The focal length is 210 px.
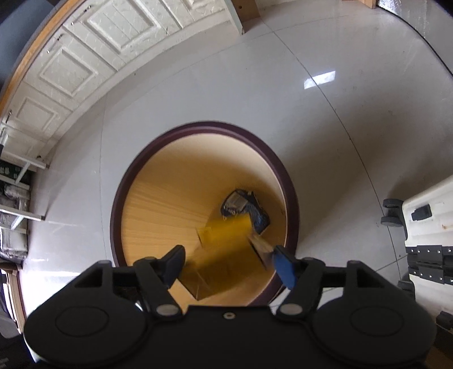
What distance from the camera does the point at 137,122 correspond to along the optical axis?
65.7 centimetres

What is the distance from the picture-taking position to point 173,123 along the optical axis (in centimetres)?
59.3

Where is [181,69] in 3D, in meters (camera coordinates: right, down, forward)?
(-0.182, -0.463, 0.649)

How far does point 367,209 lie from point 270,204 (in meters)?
0.212

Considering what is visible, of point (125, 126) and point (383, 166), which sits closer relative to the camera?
point (383, 166)

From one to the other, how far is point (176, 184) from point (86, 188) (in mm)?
602

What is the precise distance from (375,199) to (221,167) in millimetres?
327

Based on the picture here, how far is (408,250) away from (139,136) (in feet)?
2.591

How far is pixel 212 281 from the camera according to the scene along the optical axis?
11.3 centimetres

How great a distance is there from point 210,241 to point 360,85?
1.853ft

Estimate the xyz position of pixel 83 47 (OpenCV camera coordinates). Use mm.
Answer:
(-591, -599, 520)

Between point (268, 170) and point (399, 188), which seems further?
point (399, 188)

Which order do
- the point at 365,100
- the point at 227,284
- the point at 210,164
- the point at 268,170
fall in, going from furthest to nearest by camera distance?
the point at 365,100
the point at 210,164
the point at 268,170
the point at 227,284

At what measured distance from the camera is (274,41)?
1.779ft

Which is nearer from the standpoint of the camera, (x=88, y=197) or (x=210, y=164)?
(x=210, y=164)

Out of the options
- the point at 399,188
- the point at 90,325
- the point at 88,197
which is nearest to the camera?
the point at 90,325

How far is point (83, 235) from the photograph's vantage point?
2.132ft

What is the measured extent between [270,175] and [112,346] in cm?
21.0

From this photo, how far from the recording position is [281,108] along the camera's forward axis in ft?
1.592

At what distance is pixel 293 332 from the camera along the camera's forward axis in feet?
0.154

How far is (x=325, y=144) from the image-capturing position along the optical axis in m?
0.432

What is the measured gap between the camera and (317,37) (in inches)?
19.43

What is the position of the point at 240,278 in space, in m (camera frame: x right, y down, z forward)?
(0.005, 0.046, 0.114)
